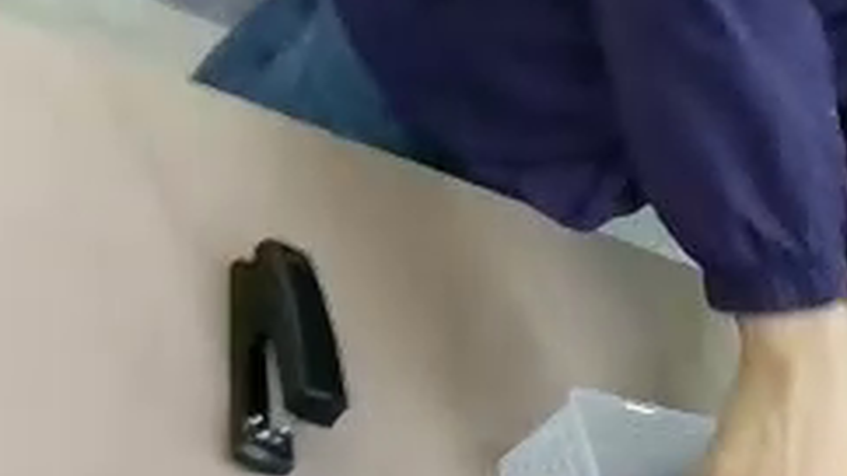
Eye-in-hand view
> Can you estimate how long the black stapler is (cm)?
Roughly 11.4 cm at its longest.
